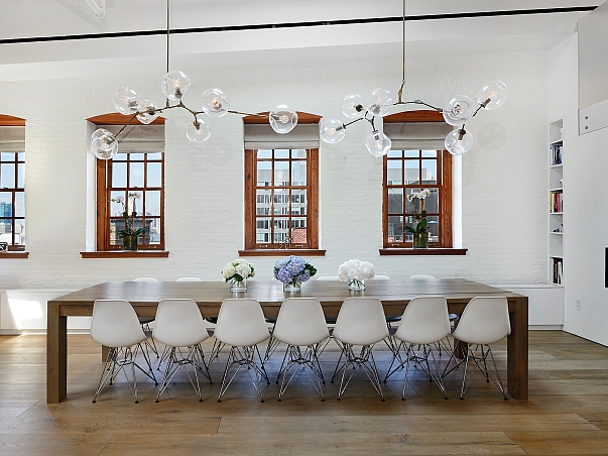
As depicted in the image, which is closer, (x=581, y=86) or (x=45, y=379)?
(x=45, y=379)

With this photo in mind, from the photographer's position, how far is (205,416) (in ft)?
11.9

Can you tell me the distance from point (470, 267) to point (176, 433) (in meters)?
4.74

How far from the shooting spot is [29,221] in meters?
6.70

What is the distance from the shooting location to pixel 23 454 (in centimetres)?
295

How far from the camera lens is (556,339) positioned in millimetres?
6115

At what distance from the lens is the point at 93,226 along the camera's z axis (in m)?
6.96

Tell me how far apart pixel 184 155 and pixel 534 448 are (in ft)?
16.9

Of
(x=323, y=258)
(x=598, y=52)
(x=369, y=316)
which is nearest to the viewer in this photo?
(x=369, y=316)

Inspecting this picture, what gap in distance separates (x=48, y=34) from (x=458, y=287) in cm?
530

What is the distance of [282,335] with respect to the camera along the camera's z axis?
400 cm

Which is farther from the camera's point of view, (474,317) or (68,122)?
(68,122)

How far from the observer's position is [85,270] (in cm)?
676

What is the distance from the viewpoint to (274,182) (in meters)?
7.14

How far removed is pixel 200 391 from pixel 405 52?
466cm

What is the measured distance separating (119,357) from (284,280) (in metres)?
2.12

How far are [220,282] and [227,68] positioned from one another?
297 centimetres

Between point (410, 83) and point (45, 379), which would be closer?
point (45, 379)

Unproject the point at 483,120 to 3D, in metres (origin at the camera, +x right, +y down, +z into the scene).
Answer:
(2.31, -1.40, 6.91)

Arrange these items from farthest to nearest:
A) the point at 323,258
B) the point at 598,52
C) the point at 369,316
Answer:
the point at 323,258, the point at 598,52, the point at 369,316

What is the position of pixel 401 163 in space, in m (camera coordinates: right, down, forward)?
(1.32, -0.87, 7.19)

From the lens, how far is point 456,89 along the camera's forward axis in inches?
273

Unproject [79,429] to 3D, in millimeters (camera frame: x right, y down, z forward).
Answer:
(-1463, 1307, 3343)
